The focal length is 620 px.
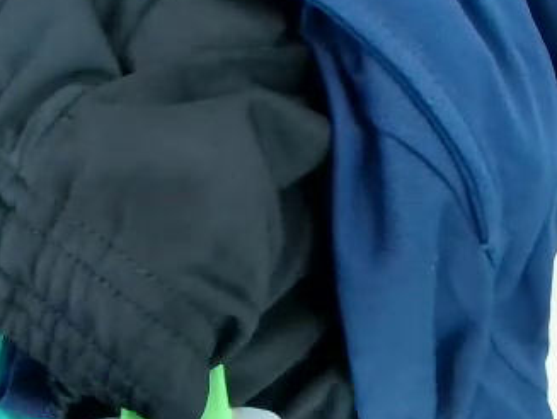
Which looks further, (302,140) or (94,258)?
(302,140)

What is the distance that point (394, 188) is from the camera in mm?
148

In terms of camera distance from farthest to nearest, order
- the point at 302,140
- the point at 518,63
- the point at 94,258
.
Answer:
the point at 518,63
the point at 302,140
the point at 94,258

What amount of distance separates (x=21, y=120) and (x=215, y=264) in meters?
0.052

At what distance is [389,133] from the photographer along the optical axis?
0.478ft

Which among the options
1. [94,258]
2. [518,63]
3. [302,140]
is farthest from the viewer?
[518,63]

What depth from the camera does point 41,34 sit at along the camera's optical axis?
12.4 centimetres

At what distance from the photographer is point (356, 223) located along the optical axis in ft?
0.490

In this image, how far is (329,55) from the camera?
0.476 ft

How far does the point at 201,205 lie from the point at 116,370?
0.037 metres

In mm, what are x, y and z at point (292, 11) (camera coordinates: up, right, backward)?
(48, 4, -145)

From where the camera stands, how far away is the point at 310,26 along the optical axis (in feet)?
0.473

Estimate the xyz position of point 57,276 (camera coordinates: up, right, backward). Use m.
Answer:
(-0.014, -0.044, -0.118)

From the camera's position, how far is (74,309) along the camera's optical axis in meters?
0.118

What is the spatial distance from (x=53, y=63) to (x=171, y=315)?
5.9cm

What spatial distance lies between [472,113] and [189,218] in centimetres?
8.2

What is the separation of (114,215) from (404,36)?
0.269ft

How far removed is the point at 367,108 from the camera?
145 mm

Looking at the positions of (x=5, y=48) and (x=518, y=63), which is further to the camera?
(x=518, y=63)

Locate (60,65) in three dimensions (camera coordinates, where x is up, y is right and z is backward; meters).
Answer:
(0.031, -0.047, -0.125)

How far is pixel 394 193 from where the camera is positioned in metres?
0.148

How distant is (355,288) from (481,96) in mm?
61
